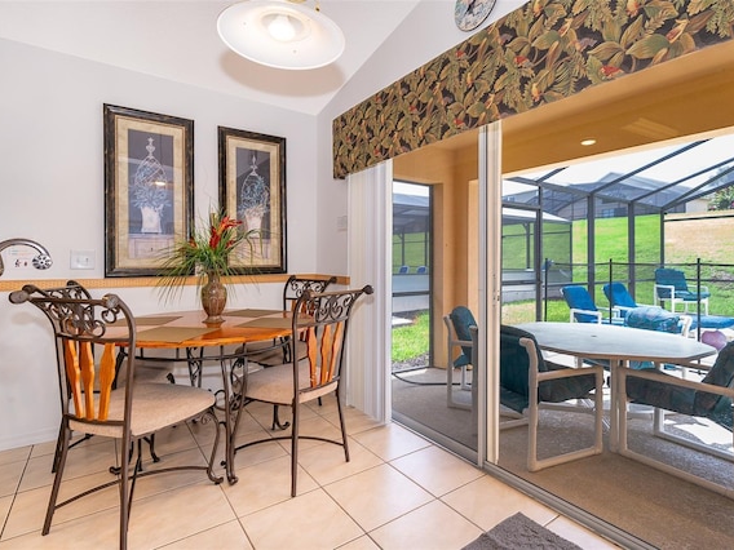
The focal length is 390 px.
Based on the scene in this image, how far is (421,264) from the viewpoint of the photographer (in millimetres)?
3172

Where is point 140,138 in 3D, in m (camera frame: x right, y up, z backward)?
(-1.63, 0.98, -2.85)

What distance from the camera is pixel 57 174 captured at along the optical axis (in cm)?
262

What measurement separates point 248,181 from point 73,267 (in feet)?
4.51

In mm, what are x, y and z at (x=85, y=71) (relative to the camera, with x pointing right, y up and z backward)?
(-1886, 1371, -2684)

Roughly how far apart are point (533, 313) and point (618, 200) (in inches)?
34.0

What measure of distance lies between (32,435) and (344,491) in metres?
2.11

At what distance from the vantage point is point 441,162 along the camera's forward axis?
2.83 metres

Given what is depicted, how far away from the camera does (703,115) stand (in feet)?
6.25

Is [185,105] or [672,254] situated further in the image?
[185,105]

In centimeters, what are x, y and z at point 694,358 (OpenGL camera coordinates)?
(163, -41, -184)

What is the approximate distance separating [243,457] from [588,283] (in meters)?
2.44

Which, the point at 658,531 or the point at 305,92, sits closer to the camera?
the point at 658,531

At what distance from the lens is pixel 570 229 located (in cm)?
245

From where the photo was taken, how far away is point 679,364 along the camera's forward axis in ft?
6.35

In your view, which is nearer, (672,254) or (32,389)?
(672,254)

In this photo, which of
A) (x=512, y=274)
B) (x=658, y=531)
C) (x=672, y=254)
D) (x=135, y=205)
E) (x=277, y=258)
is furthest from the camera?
(x=277, y=258)

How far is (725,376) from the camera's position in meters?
1.72

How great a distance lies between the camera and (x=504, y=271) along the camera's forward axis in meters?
2.27

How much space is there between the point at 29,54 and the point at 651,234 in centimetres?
389

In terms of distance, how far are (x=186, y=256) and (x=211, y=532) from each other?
1.47m

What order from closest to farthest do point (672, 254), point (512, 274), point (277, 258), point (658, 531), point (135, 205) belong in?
point (658, 531) → point (672, 254) → point (512, 274) → point (135, 205) → point (277, 258)

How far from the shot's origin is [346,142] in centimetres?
310
